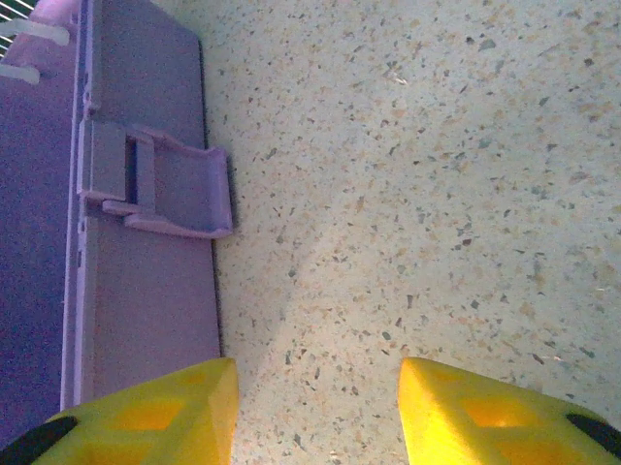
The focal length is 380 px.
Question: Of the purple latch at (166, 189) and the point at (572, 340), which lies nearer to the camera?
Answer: The point at (572, 340)

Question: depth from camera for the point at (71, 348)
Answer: About 12.8 cm

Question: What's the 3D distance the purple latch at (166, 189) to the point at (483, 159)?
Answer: About 13.4 cm

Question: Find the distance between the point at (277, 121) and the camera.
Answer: About 18.7 cm

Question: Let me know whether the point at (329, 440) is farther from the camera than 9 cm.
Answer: Yes

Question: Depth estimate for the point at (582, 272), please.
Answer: About 10.4 cm

